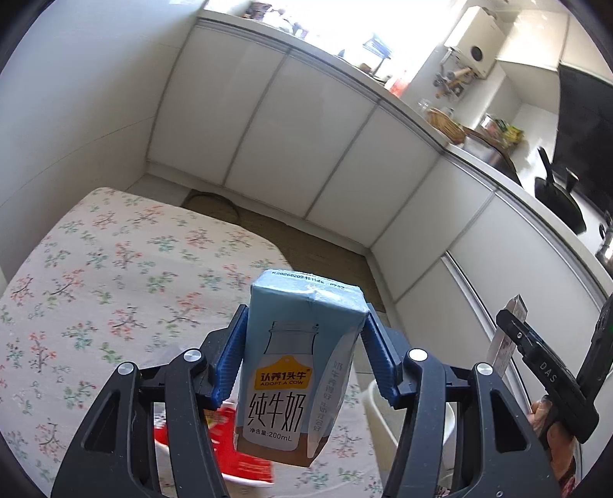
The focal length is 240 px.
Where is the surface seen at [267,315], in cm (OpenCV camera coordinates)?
(-1.5, 2.6, 9.1)

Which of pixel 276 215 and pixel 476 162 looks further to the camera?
pixel 276 215

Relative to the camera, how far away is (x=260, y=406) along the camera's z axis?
0.279 feet

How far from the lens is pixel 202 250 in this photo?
404mm

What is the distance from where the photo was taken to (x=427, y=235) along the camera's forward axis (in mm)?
896

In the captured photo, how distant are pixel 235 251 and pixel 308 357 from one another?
39.1 centimetres

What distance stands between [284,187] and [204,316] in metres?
0.769

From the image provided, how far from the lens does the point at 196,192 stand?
97.2cm

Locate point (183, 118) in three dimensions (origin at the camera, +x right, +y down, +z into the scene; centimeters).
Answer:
(-48.7, -51.8, 74.9)

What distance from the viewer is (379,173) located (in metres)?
0.976

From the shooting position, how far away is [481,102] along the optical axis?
985mm

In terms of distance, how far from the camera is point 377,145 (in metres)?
0.896

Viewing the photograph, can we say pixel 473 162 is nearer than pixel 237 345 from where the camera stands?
No

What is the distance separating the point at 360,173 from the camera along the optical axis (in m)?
0.975

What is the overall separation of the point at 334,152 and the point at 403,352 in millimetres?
939

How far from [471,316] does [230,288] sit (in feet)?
2.280

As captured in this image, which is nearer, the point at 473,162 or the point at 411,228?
the point at 473,162

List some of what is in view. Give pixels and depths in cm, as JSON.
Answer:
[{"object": "floral tablecloth", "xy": [114, 277], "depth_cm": 26.7}]
